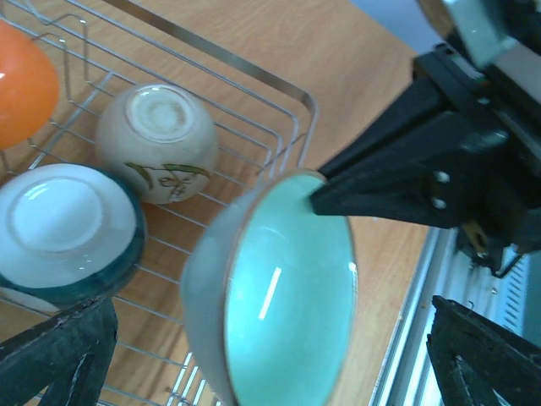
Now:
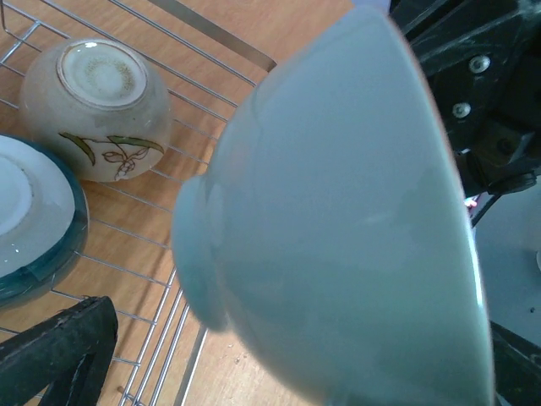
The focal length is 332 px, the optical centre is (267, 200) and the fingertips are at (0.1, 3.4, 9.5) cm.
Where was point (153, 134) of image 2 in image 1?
[200, 161]
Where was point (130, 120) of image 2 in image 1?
[181, 150]
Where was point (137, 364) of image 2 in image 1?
[184, 366]
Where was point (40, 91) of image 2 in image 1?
[112, 129]
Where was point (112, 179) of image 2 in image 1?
[166, 201]
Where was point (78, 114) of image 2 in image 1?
[140, 147]
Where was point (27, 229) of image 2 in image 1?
[97, 243]
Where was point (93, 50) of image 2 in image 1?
[153, 93]
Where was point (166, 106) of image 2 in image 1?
[211, 137]
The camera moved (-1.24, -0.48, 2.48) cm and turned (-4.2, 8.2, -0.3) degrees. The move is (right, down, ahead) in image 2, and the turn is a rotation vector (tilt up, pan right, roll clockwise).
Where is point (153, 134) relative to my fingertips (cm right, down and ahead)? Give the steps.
Same point in image 1: (200, 161)
Lens distortion: small
With the camera's turn undone = (200, 161) rotated by (4.2, -8.2, 0.3) degrees = (148, 133)
Parallax in x = 148 - 153 = -5 px, too small to triangulate
Depth ≈ 26.0 cm
Right of the camera = (x - centre x) * depth / focal length = (153 - 267) * 26.0 / 332 = -8.9 cm
Down from the camera = (y - centre y) * depth / focal length = (134 - 200) * 26.0 / 332 = -5.2 cm
Offset = (right, down, depth) - fingertips = (-8.9, -5.2, 26.0) - (0.1, 3.4, 9.5) = (-9.0, -8.6, 16.5) cm
Between the fingers? no
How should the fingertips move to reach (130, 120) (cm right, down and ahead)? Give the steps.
Same point in image 1: (181, 150)
Lens distortion: small
With the camera's turn undone = (181, 150) rotated by (4.2, -8.2, 0.3) degrees = (127, 121)
Parallax in x = 127 - 130 = -3 px, too small to triangulate
Depth ≈ 23.9 cm
Right of the camera = (x - centre x) * depth / focal length = (130 - 267) * 23.9 / 332 = -9.9 cm
Down from the camera = (y - centre y) * depth / focal length = (120 - 200) * 23.9 / 332 = -5.8 cm
Offset = (right, down, depth) - fingertips = (-9.9, -5.8, 23.9) - (0.1, 3.4, 9.5) = (-10.0, -9.2, 14.4) cm
Between the fingers? no
